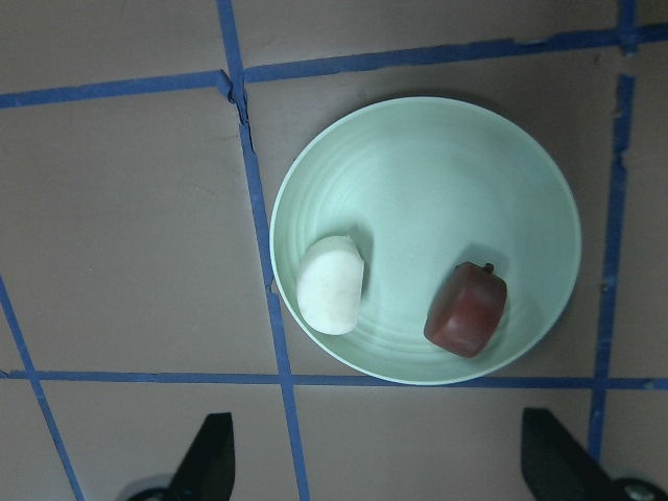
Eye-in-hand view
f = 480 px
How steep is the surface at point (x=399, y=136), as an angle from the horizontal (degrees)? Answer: 22
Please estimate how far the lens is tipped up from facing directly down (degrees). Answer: 23
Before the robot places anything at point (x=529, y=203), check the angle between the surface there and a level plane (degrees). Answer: 25
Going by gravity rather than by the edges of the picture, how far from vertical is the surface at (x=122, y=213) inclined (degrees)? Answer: 90
